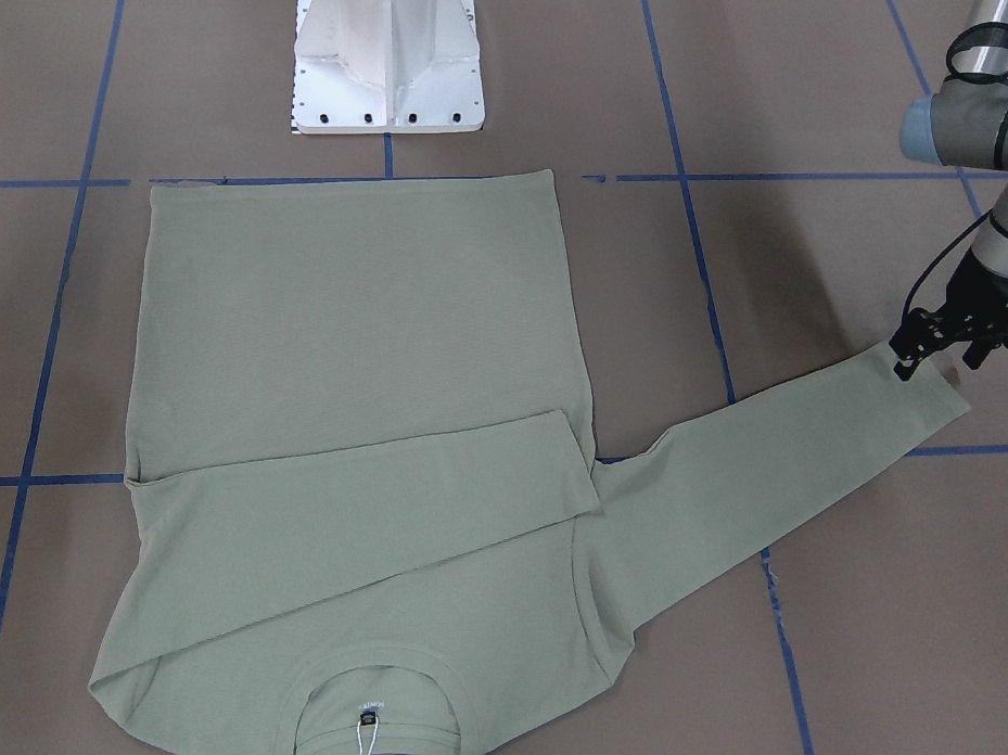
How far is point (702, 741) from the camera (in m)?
0.732
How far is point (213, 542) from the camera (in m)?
0.789
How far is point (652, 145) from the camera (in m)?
1.049
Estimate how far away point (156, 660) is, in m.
0.733
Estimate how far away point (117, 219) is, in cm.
95.9
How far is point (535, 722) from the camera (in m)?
0.727
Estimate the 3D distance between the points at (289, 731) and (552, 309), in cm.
54.8
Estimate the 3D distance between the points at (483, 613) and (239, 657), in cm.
24.9
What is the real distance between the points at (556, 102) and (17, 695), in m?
0.966
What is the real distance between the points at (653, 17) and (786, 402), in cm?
64.0
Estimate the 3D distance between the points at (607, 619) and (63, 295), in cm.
73.1
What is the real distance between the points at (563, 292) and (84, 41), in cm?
77.8
